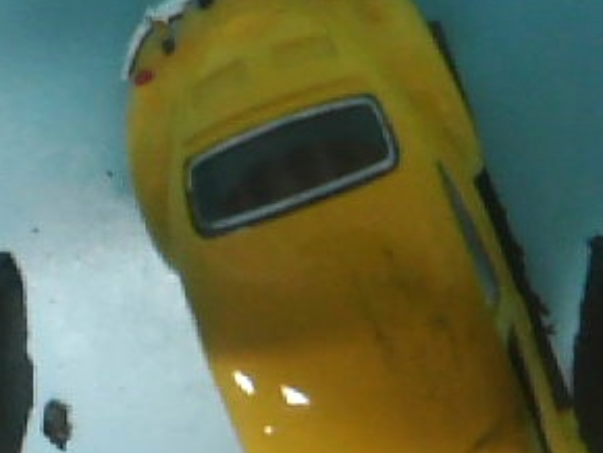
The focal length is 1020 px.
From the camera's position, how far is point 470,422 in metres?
0.117

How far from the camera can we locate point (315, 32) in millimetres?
121

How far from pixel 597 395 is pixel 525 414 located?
0.044ft

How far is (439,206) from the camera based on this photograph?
0.112 metres

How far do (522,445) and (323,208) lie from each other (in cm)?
3.4

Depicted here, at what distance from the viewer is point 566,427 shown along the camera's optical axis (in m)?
0.118

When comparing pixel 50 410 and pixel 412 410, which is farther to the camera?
pixel 50 410

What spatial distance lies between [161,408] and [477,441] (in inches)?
2.51

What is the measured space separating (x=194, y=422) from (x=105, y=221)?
0.035m

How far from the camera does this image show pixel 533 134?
0.147 metres

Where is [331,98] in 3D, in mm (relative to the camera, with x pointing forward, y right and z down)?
(115, 3, -14)

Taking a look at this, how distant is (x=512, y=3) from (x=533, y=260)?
1.51 inches

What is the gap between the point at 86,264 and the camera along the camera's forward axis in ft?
0.520

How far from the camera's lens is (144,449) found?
0.551 feet

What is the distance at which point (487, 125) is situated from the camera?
0.147 m

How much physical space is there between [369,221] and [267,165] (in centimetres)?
1.3

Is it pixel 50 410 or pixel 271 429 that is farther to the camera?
pixel 50 410

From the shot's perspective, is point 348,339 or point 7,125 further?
point 7,125

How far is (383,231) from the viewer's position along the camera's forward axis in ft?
0.375

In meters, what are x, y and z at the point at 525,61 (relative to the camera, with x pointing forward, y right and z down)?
(0.144, 0.032, -0.023)

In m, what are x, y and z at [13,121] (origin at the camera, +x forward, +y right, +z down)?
(0.152, -0.043, -0.016)
